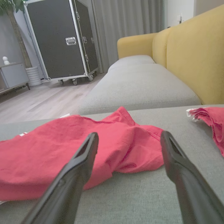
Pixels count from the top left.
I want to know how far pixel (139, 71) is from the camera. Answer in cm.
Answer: 109.7 cm
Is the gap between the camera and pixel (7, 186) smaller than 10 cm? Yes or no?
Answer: no
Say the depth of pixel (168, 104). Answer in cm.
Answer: 60.4 cm
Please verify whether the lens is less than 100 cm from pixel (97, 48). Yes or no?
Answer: no
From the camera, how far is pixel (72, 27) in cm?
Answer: 243.6 cm
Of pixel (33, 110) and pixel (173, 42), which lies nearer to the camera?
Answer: pixel (173, 42)
